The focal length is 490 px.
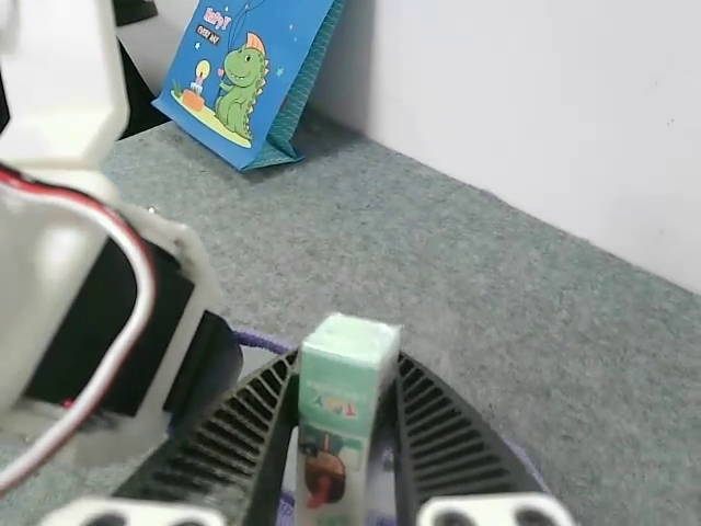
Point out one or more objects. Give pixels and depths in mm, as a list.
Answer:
- dinosaur (246, 71): 560 mm
- small mint-green box (342, 411): 102 mm

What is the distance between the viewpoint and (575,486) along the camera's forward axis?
0.297m

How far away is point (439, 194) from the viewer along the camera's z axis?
51.9 cm

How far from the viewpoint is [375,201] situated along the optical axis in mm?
510

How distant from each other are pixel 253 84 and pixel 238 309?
281mm

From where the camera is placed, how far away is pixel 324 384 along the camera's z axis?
10.2cm

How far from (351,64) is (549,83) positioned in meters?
0.246

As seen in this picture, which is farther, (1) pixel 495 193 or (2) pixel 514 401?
(1) pixel 495 193

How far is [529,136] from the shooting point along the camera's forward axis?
18.23 inches

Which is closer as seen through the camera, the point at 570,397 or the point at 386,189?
the point at 570,397

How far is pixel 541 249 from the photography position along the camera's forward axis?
453 millimetres

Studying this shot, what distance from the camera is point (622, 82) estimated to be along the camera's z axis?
0.383 metres

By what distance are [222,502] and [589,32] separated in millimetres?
424

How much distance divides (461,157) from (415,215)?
94mm

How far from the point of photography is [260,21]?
54.9 cm

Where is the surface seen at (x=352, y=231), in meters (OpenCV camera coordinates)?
(-0.008, -0.030, 0.473)

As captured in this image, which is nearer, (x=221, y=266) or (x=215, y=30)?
(x=221, y=266)

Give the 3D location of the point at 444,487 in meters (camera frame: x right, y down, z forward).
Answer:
(0.013, 0.035, 0.078)
